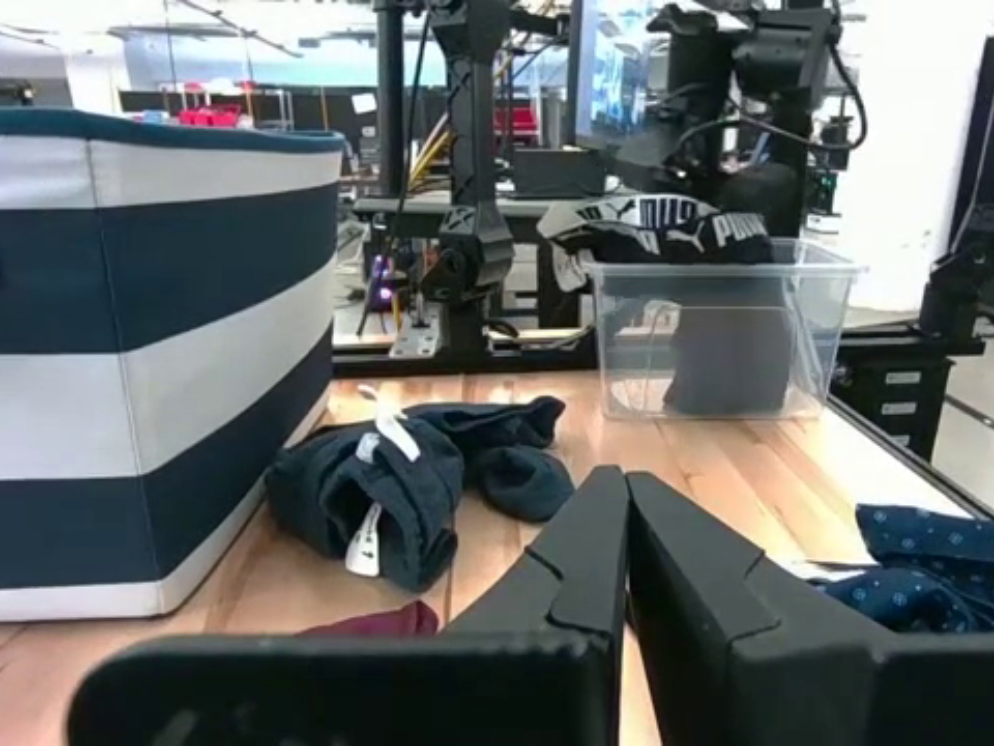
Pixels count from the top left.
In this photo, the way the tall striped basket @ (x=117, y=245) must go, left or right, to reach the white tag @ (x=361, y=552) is right.
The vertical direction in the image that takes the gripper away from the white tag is up.
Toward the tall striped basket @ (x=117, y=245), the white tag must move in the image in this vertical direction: up.
